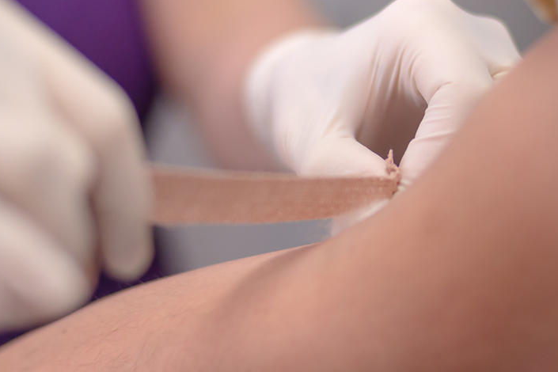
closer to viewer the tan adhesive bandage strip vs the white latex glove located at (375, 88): The tan adhesive bandage strip
